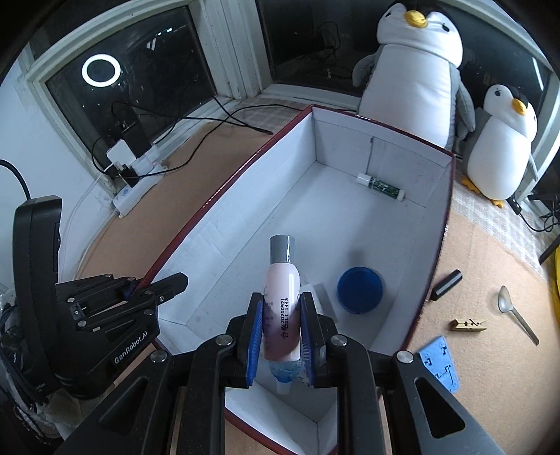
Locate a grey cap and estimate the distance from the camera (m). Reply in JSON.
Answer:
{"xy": [282, 250], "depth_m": 0.125}

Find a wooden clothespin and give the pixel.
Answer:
(467, 325)

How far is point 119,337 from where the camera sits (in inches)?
3.75

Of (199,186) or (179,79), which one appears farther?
(179,79)

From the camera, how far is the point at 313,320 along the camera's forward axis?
0.307 feet

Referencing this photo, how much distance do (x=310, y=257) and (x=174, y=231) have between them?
0.676ft

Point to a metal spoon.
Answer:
[518, 315]

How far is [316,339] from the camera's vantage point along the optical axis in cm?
8.0

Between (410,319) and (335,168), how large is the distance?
0.257m

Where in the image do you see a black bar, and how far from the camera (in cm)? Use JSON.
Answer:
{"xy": [446, 285], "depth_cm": 19.4}

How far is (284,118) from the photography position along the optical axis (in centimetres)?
41.7

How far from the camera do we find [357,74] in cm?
27.4

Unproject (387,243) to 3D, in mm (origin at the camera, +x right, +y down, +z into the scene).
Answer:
(132, 0, 244)

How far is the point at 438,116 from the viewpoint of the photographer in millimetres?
212

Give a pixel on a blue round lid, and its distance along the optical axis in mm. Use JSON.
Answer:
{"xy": [360, 289], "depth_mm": 213}

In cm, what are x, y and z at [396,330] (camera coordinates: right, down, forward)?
(8.8, 6.7, 13.8)

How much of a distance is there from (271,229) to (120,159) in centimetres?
33.2

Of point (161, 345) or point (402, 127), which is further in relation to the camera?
point (402, 127)

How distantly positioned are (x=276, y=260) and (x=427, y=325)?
7.86 inches

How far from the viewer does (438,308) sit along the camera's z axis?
0.197m

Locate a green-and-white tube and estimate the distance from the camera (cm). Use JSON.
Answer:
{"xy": [381, 187], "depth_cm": 27.1}

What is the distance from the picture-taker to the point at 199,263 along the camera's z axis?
209mm

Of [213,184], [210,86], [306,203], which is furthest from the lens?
[210,86]
